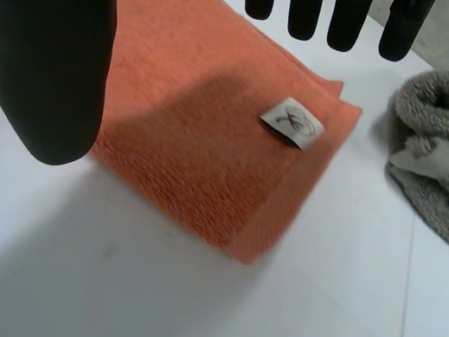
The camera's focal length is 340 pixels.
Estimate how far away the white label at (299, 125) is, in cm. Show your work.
True size: about 3.6 cm
Edge pixels: (275, 107), (315, 138)
Size in pixels = sqrt((315 - 275)^2 + (138 - 107)^2) = 51 px
Distance = focal length * true size / size in pixels = 340 * 3.6 / 51 = 24.0 cm
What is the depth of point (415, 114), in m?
0.244
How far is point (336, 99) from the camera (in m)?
0.293
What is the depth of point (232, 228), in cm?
16.4
